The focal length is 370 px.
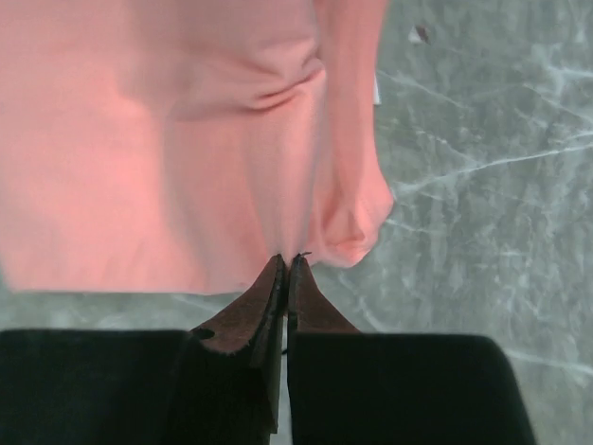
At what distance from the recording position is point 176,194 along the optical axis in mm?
229

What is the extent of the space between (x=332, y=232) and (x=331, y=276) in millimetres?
46

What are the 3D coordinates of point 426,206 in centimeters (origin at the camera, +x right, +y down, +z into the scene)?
(8.7, -1.0, 24.6)

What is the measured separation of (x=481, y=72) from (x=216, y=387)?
25.0 centimetres

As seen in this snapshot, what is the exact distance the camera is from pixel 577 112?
0.235m

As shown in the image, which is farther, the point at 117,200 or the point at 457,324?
the point at 457,324

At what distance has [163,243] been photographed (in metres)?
0.241

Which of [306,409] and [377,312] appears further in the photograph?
[377,312]

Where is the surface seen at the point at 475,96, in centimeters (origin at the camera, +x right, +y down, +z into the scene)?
(11.3, -8.0, 23.1)

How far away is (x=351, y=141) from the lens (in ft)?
0.703

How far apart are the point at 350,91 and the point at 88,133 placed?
159 millimetres

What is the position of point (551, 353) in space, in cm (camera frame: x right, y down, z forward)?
(19.0, 9.8, 27.2)

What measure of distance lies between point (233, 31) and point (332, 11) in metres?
0.056

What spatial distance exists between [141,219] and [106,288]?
0.179ft

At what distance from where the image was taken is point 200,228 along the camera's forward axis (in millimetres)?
230

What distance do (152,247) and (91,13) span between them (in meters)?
0.138

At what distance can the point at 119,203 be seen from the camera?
0.236m

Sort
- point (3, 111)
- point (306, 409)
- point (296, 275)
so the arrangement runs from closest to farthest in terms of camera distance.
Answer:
1. point (306, 409)
2. point (296, 275)
3. point (3, 111)

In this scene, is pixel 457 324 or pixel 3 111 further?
pixel 457 324

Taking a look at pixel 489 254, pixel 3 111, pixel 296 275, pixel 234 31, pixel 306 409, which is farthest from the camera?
pixel 489 254

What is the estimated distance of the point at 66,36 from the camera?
0.687 ft

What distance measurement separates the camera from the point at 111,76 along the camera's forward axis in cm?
21.6

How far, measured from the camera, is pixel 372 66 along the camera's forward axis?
21.3 centimetres
